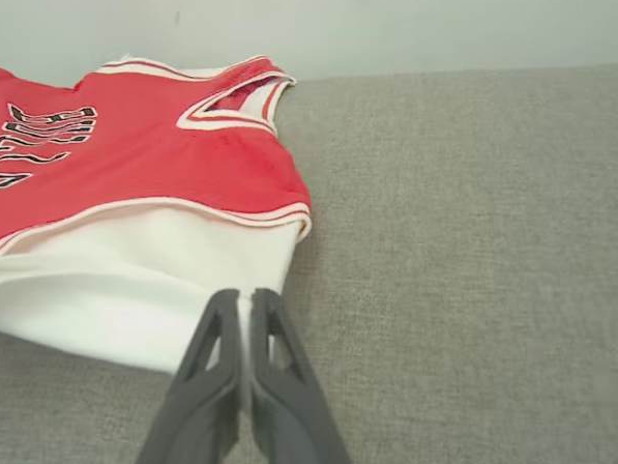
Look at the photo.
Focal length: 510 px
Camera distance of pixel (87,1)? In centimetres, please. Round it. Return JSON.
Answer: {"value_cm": 50}
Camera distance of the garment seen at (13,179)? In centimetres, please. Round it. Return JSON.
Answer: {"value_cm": 24}
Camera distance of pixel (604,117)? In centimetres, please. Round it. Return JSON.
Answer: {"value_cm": 27}
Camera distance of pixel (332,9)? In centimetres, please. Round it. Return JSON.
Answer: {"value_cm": 47}
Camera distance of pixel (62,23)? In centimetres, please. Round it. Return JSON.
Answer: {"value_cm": 51}
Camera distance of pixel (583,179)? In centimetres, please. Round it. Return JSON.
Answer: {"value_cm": 23}
